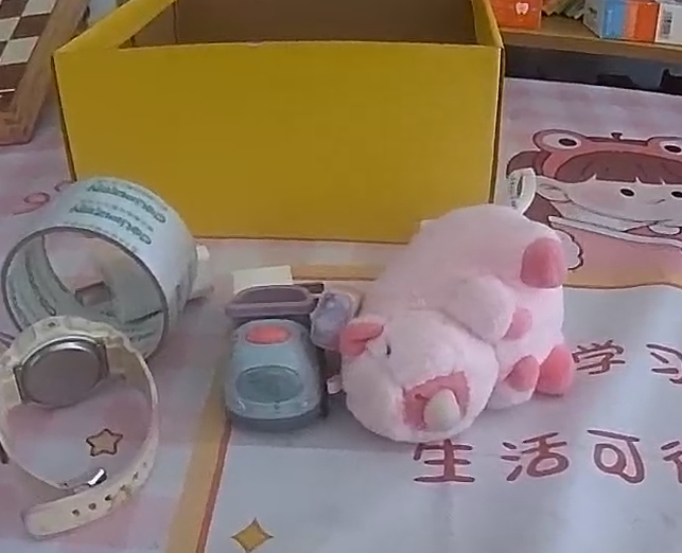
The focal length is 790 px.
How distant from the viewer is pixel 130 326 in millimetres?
378

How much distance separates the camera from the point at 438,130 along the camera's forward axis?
1.322 feet

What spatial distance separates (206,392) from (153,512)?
0.069 m

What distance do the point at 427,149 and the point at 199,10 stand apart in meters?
0.272

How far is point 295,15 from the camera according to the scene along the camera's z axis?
1.903 ft

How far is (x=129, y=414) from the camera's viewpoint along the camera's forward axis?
0.333 meters

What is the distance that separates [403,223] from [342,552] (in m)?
0.213

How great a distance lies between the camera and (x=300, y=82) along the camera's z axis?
0.396 meters

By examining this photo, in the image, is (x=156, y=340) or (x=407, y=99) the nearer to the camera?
(x=156, y=340)

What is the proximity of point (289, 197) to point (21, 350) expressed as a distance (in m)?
0.178

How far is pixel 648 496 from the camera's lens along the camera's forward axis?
28.6cm

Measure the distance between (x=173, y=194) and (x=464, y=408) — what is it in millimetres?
223

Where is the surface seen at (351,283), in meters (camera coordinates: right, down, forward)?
(0.005, 0.003, 0.412)

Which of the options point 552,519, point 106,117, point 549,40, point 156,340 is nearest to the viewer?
point 552,519

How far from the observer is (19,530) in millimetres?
278

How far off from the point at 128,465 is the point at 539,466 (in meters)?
0.160

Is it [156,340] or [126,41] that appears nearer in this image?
[156,340]

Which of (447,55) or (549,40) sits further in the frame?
(549,40)

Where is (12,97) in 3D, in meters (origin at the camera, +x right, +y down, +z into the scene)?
(-0.253, -0.146, 0.570)

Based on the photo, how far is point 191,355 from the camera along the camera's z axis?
0.366m

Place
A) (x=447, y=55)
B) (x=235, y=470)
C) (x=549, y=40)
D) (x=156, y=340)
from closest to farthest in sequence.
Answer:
(x=235, y=470) < (x=156, y=340) < (x=447, y=55) < (x=549, y=40)

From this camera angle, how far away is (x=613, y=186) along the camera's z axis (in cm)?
51.2

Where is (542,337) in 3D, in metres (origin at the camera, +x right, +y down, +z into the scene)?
(0.081, 0.023, 0.313)
